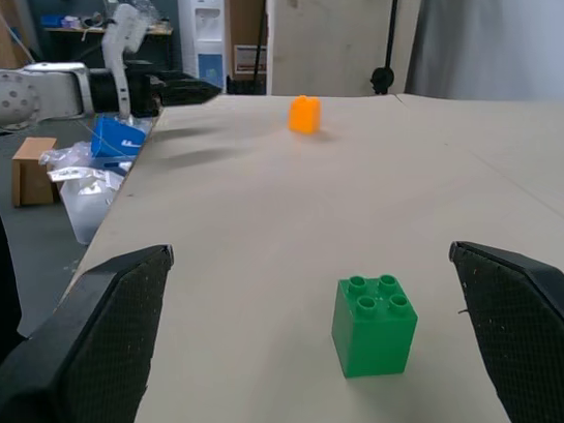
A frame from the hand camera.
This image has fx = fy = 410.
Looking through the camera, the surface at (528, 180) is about 42.8 cm away.
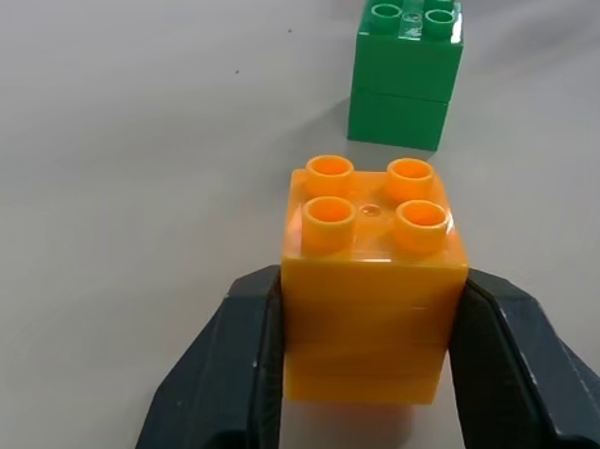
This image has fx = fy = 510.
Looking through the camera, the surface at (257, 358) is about 6.7 cm away.
